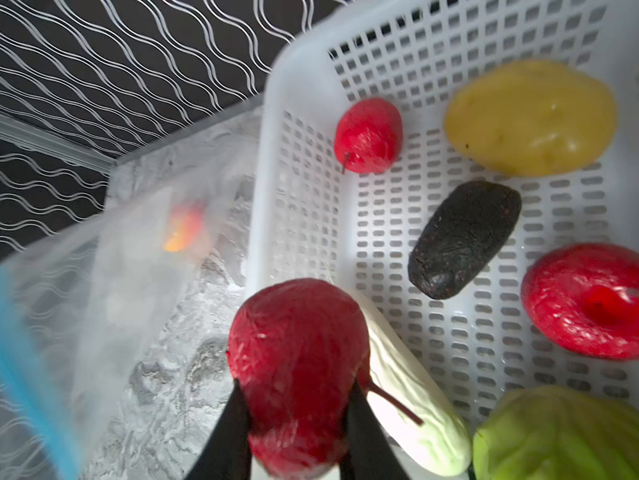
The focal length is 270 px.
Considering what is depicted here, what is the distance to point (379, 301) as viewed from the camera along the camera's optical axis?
0.825 ft

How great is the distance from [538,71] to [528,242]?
10.6 cm

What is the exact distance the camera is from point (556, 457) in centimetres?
12.6

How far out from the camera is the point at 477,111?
7.68 inches

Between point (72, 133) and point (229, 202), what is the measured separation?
1.524 feet

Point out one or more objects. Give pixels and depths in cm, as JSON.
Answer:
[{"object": "basket", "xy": [259, 208], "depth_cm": 20.5}]

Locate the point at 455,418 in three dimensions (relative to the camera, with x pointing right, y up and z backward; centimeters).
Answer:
(8.7, -10.8, -18.7)

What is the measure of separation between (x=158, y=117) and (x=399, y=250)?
1.628 feet

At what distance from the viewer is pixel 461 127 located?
20.6 cm

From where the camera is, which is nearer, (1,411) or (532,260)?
(532,260)

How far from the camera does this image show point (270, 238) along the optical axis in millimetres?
204

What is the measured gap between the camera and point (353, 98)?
0.819ft

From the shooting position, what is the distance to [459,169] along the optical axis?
0.781 ft

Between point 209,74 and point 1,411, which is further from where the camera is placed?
point 1,411

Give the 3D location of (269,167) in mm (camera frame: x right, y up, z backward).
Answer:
(-41, 54, -209)

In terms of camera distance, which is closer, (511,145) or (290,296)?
(290,296)

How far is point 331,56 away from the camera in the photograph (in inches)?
8.49

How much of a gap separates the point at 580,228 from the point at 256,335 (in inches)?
9.05
